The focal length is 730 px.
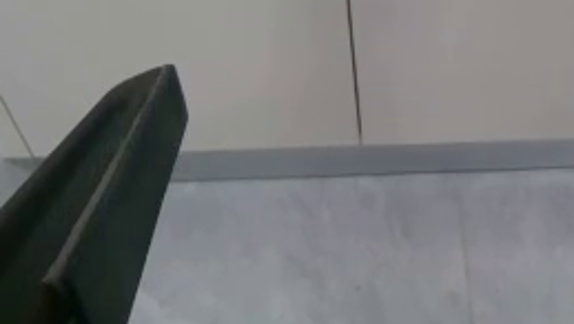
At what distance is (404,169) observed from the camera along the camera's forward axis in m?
1.07

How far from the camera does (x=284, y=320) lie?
3.028ft

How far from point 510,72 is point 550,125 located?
110 millimetres

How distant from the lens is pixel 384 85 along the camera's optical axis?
840 millimetres

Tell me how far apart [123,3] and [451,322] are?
0.53m

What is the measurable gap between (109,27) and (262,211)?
0.37 meters

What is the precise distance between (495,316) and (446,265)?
0.328 ft

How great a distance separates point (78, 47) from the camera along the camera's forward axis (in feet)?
2.79

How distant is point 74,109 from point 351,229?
0.39 meters

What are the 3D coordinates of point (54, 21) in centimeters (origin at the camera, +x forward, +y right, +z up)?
(82.3, -25.0, 15.6)

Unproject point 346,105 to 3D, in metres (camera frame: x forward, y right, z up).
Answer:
(0.871, 0.074, 0.070)

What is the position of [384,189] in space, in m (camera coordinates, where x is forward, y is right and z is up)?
(1.063, 0.146, -0.039)

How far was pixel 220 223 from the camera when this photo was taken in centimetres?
107.5

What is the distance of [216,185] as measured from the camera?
3.715 feet

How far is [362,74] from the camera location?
83.1cm

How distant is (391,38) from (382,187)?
0.34 m

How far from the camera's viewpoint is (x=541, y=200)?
3.222 ft

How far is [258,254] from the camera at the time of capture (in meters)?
1.01
